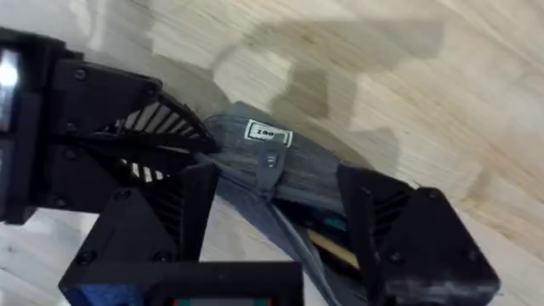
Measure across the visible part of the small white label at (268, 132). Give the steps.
Actual size ≈ 3.7 cm
Edges: (245, 128), (291, 137)
Apparent size = sqrt((291 - 245)^2 + (137 - 128)^2) = 47 px
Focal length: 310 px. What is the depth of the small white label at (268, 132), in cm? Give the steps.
Depth = focal length * actual size / apparent size = 310 * 3.7 / 47 = 24.4 cm
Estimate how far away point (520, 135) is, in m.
0.276
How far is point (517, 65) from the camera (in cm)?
26.3
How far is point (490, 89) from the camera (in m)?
0.269
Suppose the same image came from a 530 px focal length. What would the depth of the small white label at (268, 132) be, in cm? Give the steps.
Depth = focal length * actual size / apparent size = 530 * 3.7 / 47 = 41.7 cm
